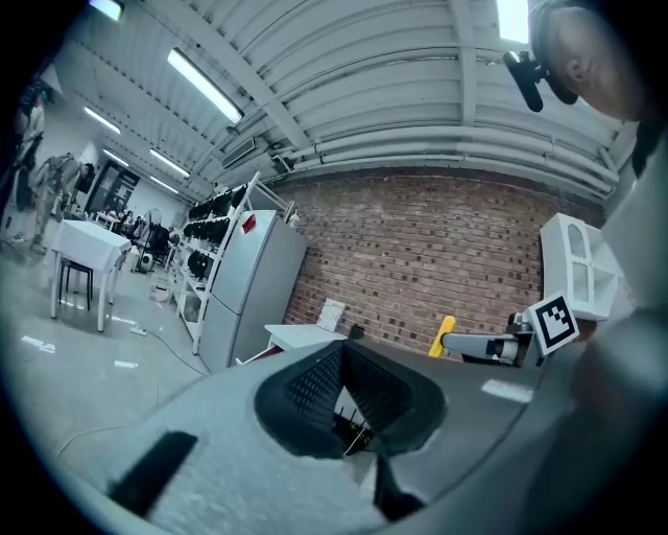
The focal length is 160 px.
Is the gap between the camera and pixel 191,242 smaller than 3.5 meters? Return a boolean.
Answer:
True
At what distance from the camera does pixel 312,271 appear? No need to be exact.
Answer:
1.6 meters.
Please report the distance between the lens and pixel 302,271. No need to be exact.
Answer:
1.6 meters.
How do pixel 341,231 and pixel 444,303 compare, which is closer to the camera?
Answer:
Pixel 444,303.
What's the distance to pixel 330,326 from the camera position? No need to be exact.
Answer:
1.2 meters.
